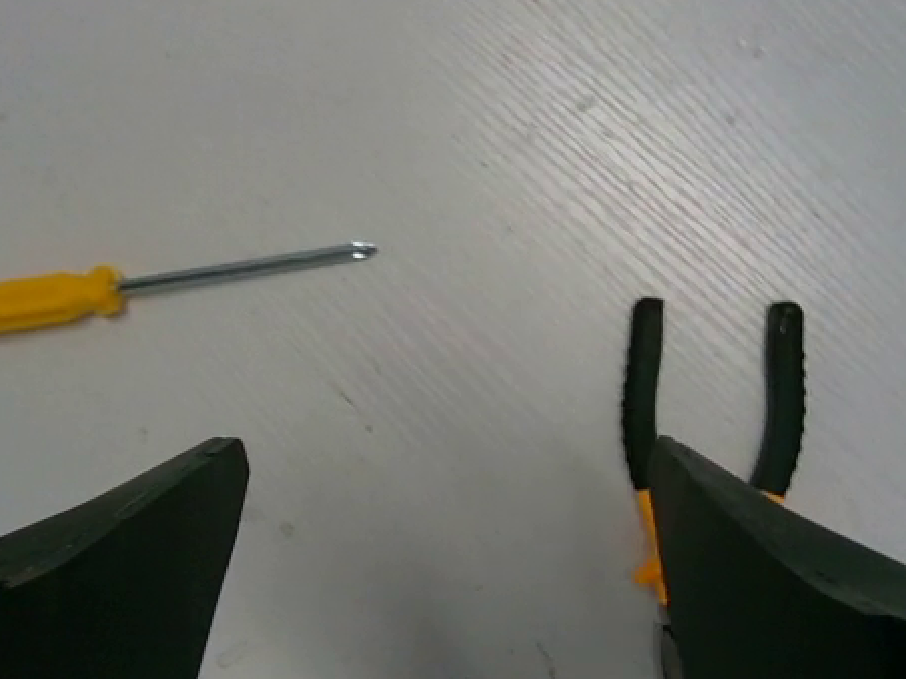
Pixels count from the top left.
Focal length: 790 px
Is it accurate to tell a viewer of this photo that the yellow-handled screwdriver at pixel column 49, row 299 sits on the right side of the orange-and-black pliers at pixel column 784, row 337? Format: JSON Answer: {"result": "no"}
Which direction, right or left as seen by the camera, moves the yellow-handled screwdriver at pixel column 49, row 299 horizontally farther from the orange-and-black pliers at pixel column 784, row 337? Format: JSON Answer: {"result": "left"}
